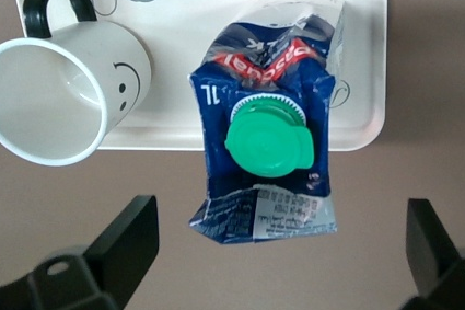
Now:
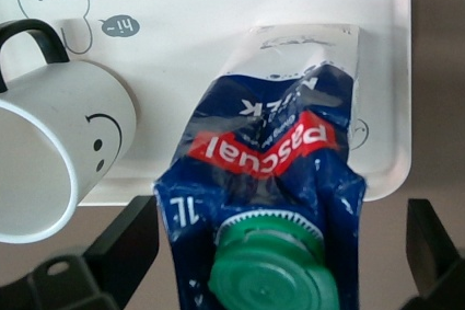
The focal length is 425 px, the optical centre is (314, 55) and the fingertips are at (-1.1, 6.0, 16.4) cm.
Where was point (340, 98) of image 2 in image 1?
[323, 36]
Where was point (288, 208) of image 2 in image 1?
[281, 93]
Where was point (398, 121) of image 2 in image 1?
[375, 82]
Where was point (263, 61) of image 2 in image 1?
[264, 15]
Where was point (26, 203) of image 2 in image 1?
[60, 134]
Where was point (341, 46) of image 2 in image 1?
[327, 8]
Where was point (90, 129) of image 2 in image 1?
[116, 74]
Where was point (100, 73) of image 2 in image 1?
[123, 32]
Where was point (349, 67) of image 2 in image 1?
[332, 20]
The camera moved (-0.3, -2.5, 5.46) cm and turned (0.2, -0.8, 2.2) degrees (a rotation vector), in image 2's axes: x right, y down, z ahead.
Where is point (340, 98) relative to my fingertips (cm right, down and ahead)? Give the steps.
In image 1: (323, 36)
Lens distortion: small
Corrected for the turn = (323, 36) rotated by (-0.2, 0.8, -2.2) degrees = (328, 37)
Disparity in y = 37 - 98 = -61 px
Pixels from centre = 37 - 55 = -18 px
Depth = (focal length * move down - pixels from centre * move ahead) / disparity = (425 * (-2.5) - (-18) * 5.46) / (-61) = (-1062.5 - (-98.28)) / (-61) = -964.22 / (-61) = 15.8 cm
Right of the camera = (x - centre x) * depth / focal length = (340 - 314) * 15.8 / 425 = 1.0 cm
Down from the camera = (y - centre y) * depth / focal length = (98 - 55) * 15.8 / 425 = 1.6 cm
From the fingertips = (right, down, depth) - fingertips = (1.0, 1.6, 15.8) - (-1.1, 6.0, 16.4) = (2.1, -4.4, -0.6) cm
Would closing now pinch that exact spot? no
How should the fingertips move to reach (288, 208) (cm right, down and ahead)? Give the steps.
In image 1: (281, 93)
Lens distortion: small
Corrected for the turn = (281, 93) rotated by (-0.2, 0.8, -2.2) degrees = (288, 96)
Disparity in y = 96 - 208 = -112 px
Pixels from centre = 96 - 55 = 41 px
Depth = (focal length * move down - pixels from centre * move ahead) / disparity = (425 * (-2.5) - 41 * 5.46) / (-112) = (-1062.5 - 223.86) / (-112) = -1286.36 / (-112) = 11.5 cm
Right of the camera = (x - centre x) * depth / focal length = (288 - 314) * 11.5 / 425 = -0.7 cm
Down from the camera = (y - centre y) * depth / focal length = (208 - 55) * 11.5 / 425 = 4.1 cm
From the fingertips = (right, down, depth) - fingertips = (-0.7, 4.1, 11.5) - (-1.1, 6.0, 16.4) = (0.4, -1.9, -4.9) cm
Would closing now pinch that exact spot? no
